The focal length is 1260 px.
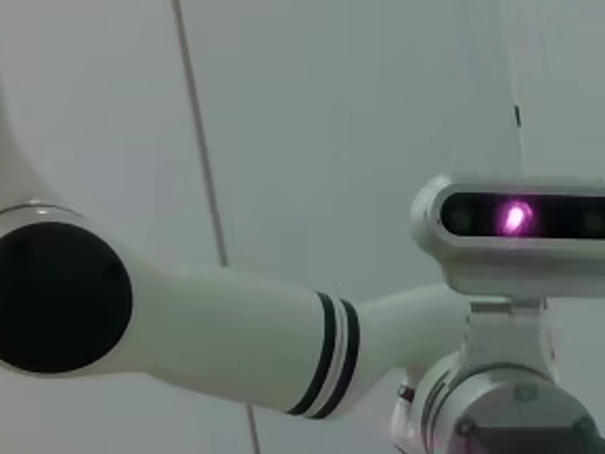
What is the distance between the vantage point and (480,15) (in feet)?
4.148

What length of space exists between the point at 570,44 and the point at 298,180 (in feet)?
1.021

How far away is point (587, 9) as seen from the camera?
1.213 metres

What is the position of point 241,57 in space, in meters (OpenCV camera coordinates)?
(-0.060, -0.172, 1.331)

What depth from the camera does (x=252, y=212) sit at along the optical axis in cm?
134.0

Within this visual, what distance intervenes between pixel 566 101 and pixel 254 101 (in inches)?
12.68

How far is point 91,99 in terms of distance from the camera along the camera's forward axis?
136.9 centimetres

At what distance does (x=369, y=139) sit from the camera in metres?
1.304

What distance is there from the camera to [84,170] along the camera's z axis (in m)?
1.378

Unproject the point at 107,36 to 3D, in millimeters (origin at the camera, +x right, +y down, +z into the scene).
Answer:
(-197, -194, 1361)

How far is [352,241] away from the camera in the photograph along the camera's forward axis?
4.319 ft

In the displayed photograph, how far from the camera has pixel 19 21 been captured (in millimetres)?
1380

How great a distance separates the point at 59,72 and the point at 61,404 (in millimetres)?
368

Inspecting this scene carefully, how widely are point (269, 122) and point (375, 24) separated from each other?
0.149 metres

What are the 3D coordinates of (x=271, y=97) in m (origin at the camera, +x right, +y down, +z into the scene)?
(-0.031, -0.133, 1.327)

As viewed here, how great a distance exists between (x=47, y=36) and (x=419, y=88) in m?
0.391

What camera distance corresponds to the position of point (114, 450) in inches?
56.78

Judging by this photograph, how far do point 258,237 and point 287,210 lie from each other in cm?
4.3
